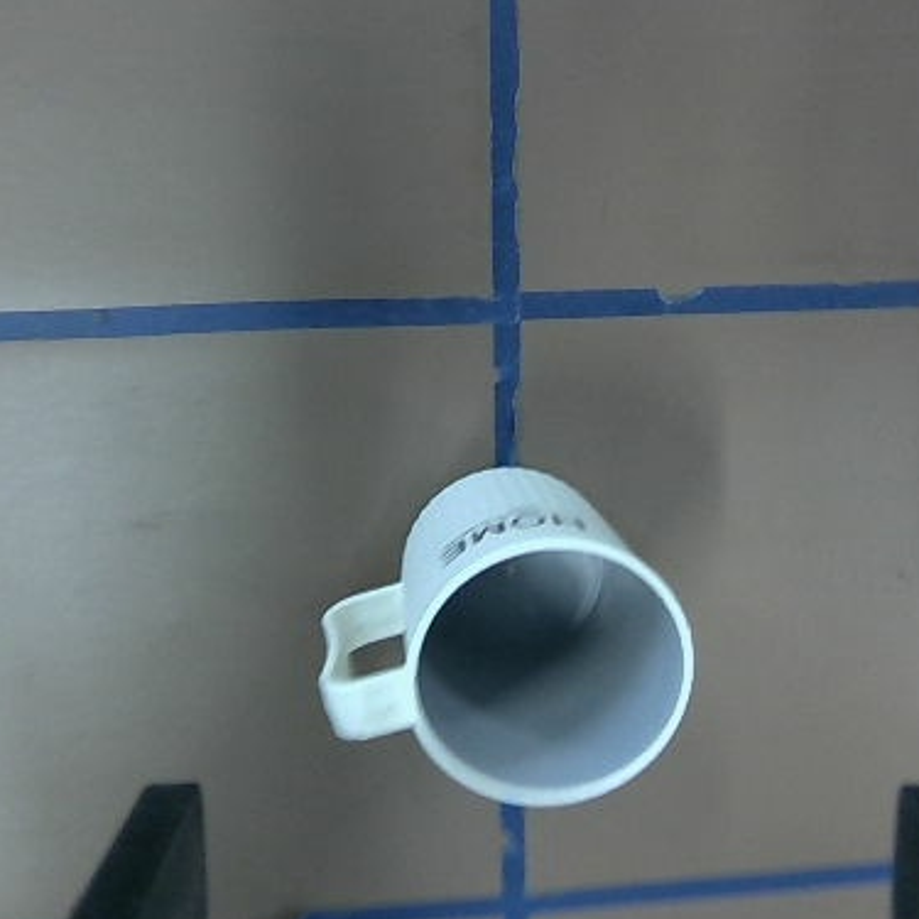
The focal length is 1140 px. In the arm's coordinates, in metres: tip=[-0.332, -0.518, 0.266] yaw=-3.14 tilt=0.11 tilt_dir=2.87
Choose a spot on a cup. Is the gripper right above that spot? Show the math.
Cup: at (525, 721)
Going straight down, the gripper lands at: (416, 467)
Gap right in the image ≈ 0.030 m
Gap up in the image ≈ -0.076 m
Image right, in the arm's axes = (cos(yaw), sin(yaw)) = (cos(-3.14), sin(-3.14)) = (-1.000, -0.002)
Image up, in the arm's axes = (-sin(yaw), cos(yaw)) = (0.002, -1.000)
Move = gap right × image right + gap up × image up = 0.030 × (-1.000, -0.002) + (-0.076) × (0.002, -1.000) = (-0.030, 0.076) m
Goal = tip + move = (-0.332, -0.518) + (-0.030, 0.076) = (-0.362, -0.442) m
Distance to move = √((-0.030)² + 0.076²) = 0.082 m
Lined up (within 0.02 m)? 0.082 ≥ 0.02, so no
